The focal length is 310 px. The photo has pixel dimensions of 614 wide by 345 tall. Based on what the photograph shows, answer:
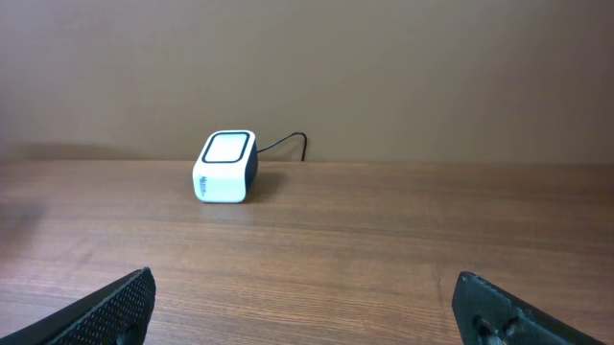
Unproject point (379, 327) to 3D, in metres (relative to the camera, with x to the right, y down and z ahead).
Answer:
(0.070, 0.144, 0.287)

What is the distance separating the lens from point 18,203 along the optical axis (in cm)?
55.9

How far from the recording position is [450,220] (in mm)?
426

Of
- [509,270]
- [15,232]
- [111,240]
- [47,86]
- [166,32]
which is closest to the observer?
[509,270]

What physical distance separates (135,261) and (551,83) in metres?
0.678

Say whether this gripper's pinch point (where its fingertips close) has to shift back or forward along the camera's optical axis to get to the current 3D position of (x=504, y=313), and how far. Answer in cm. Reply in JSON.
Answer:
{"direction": "back", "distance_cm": 2.3}

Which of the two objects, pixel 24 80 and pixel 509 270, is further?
pixel 24 80

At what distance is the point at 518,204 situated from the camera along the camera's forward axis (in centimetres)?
44.8

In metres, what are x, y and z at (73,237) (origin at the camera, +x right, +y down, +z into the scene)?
(-0.339, 0.097, 0.453)

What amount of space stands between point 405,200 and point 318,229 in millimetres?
150

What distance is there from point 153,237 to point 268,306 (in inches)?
8.59

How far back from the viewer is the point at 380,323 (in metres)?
0.290

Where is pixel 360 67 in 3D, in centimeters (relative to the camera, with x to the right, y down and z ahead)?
(9.8, -18.2, 54.4)

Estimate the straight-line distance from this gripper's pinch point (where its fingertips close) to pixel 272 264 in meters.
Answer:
0.289

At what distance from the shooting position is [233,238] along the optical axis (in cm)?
42.6

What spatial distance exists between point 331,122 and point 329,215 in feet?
0.697

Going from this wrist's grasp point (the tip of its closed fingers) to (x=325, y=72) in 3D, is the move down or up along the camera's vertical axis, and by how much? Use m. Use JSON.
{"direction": "up", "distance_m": 0.213}

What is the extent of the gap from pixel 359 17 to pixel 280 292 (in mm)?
438

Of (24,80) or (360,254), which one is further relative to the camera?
(24,80)

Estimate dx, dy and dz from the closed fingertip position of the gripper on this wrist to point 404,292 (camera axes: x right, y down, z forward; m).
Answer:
(0.104, 0.091, 0.226)

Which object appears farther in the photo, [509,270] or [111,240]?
[111,240]

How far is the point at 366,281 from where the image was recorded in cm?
33.9

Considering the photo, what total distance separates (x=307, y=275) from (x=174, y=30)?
50.5 centimetres

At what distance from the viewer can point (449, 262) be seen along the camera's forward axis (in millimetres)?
356

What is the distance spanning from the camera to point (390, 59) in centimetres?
53.0

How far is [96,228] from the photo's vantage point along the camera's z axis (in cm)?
47.0

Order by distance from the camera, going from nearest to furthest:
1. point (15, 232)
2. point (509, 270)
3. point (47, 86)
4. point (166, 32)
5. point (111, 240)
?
1. point (509, 270)
2. point (111, 240)
3. point (15, 232)
4. point (166, 32)
5. point (47, 86)
